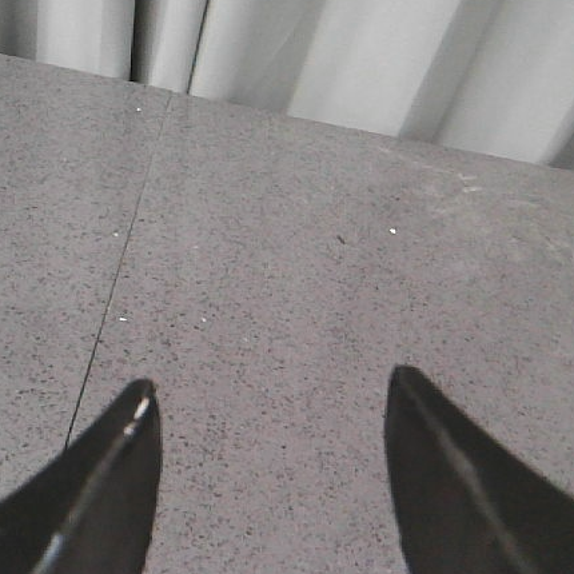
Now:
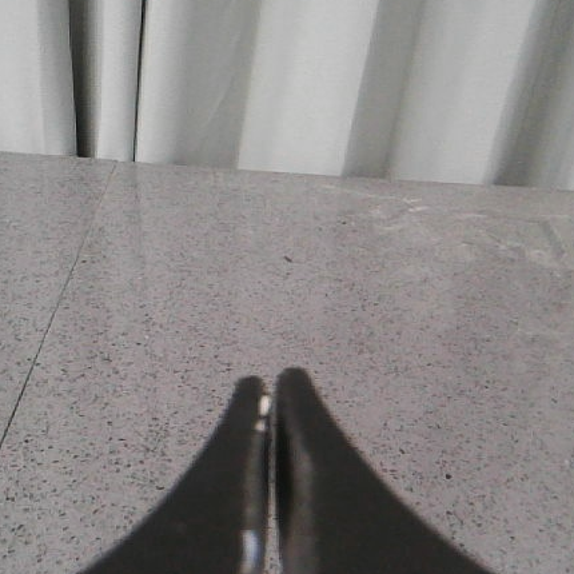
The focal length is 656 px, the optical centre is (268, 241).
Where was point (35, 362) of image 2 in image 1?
[98, 339]
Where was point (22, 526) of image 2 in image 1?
hidden
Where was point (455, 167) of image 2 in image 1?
[514, 141]
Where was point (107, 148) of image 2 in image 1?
[162, 76]
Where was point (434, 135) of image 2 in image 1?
[499, 105]
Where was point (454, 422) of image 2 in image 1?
hidden
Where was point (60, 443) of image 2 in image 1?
hidden
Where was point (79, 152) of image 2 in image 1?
[131, 76]
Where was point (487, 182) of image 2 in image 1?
[543, 162]
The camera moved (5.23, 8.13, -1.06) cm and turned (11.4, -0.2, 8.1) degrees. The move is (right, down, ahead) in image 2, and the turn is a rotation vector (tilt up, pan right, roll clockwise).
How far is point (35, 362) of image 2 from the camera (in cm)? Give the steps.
Same point in image 1: (98, 339)
Lens distortion: small
With the camera's turn undone = (98, 339) rotated by (-11.4, 0.2, -8.1) degrees = (117, 503)
Disparity in y = 503 - 362 = 141 px
Pixels from centre = 503 - 241 = 262 px
Depth = (focal length · move down - pixels from centre · move ahead) / disparity = (656 · 8.13 - 262 · (-1.06)) / 141 = (5333.28 - (-277.72)) / 141 = 5611 / 141 = 39.8 cm
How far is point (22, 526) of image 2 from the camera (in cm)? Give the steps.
Same point in image 1: hidden, so can't triangulate
Depth by eye ≈ 30.3 cm
